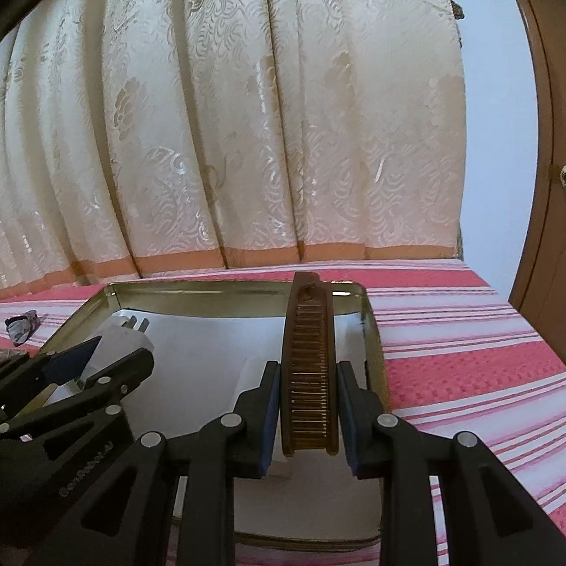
Estimate the distance that separates the brown comb at column 308, row 360 and the striped cloth at column 466, row 364.
(A) 17.4 centimetres
(B) 80.2 centimetres
(C) 37.4 centimetres
=> A
Check whether the brown comb at column 308, row 360 measures more than 4 centimetres from side to side.
(A) No
(B) Yes
=> A
Which lies at a shorter distance from the camera: the brown comb at column 308, row 360 or the striped cloth at column 466, row 364?
(A) the striped cloth
(B) the brown comb
=> B
